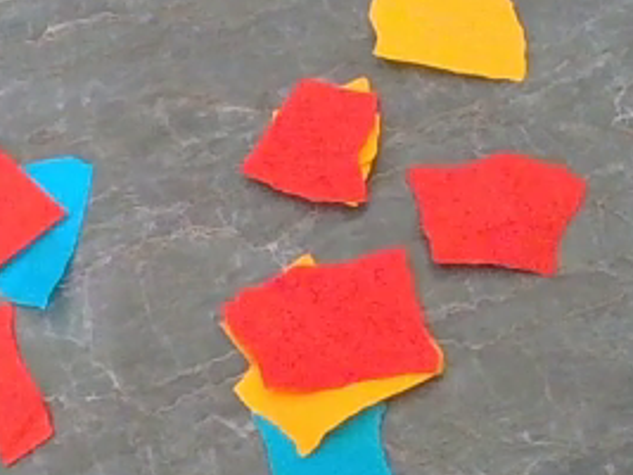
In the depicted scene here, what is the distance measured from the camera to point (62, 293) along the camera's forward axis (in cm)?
35.9

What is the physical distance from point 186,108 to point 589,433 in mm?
215

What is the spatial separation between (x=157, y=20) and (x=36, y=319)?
169 millimetres

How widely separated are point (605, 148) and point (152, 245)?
0.176m

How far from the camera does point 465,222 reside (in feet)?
1.167

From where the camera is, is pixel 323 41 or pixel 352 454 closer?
pixel 352 454

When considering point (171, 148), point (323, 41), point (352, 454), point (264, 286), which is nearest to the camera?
point (352, 454)

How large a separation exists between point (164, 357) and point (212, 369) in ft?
0.063

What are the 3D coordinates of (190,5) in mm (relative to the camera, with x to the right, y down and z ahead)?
(-61, -110, 452)

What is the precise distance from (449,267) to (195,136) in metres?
0.126

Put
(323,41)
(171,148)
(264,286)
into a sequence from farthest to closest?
1. (323,41)
2. (171,148)
3. (264,286)

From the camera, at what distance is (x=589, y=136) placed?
375 mm

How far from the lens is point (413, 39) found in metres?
0.414

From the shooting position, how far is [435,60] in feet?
1.330

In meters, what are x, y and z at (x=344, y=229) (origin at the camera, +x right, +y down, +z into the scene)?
(0.010, -0.003, 0.362)

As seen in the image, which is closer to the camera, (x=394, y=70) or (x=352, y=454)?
(x=352, y=454)

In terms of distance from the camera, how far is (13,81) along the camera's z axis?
436 millimetres

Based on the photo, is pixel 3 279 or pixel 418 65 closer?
pixel 3 279

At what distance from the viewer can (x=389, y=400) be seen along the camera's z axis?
317 millimetres

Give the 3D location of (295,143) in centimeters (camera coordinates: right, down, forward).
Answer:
(-1.0, -3.8, 38.7)

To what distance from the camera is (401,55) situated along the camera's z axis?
409mm

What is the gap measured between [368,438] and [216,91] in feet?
0.587

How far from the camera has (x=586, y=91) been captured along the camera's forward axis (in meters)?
0.389
